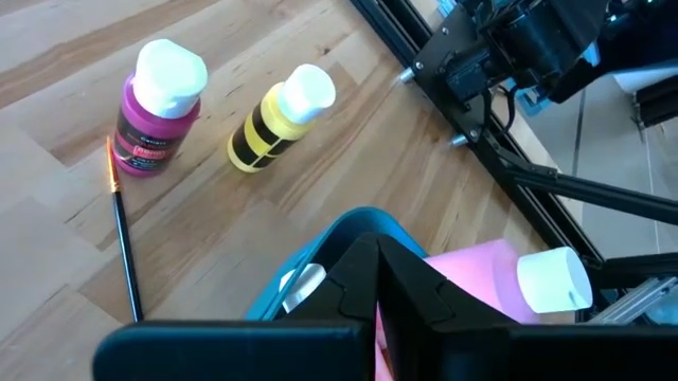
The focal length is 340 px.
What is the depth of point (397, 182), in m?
0.352
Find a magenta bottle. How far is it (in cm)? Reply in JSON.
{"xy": [165, 84], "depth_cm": 14.0}
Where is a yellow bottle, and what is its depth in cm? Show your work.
Pixel: (279, 122)
Edge pixels: (262, 100), (299, 138)
Apparent size = sqrt((299 - 262)^2 + (138 - 100)^2) = 53 px
Actual size: about 3.1 cm
Distance from the camera = focal length * actual size / apparent size = 340 * 3.1 / 53 = 19.9 cm
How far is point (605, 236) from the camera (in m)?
2.727
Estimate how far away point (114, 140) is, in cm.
19.3
